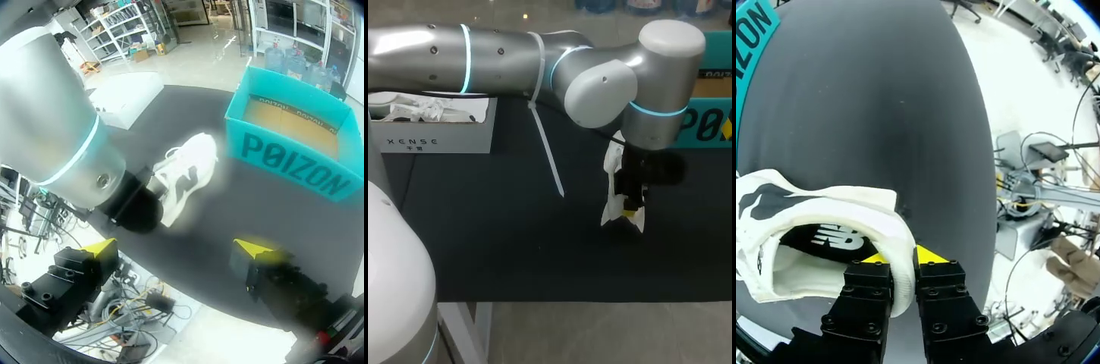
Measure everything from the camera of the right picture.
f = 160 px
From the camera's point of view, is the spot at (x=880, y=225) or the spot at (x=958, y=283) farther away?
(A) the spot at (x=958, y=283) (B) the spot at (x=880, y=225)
(B)
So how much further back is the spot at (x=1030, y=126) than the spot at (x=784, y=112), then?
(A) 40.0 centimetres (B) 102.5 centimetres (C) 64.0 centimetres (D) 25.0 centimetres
(B)
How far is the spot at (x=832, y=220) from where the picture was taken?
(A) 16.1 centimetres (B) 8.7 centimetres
(B)
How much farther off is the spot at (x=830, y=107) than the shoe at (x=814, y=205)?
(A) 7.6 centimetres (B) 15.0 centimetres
(A)
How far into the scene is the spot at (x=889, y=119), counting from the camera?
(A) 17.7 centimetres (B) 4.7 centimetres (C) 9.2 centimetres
(A)
